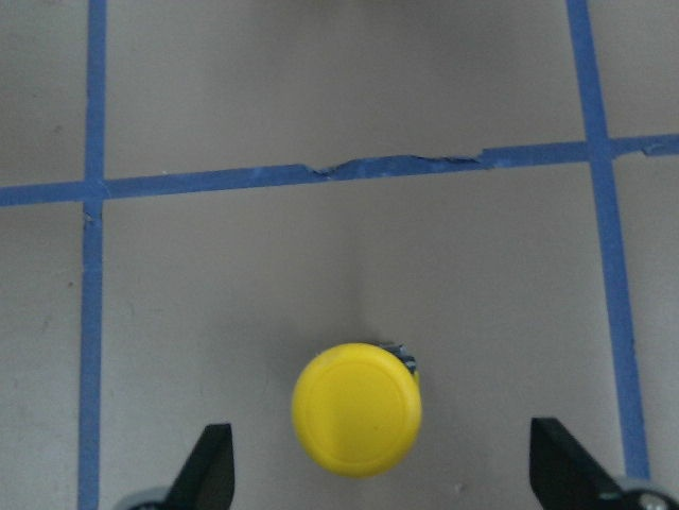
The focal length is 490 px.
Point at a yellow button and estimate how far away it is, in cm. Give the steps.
Position in the image: (357, 406)
Edges: (356, 343), (356, 476)
Apparent size = 476 − 343 = 133 px
Physical size ≈ 4.5 cm
Depth = focal length × physical size / apparent size = 490 × 4.5 / 133 = 16.6 cm
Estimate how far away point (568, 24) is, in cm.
23.2
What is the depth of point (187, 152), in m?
0.24
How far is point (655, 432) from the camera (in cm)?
20.8
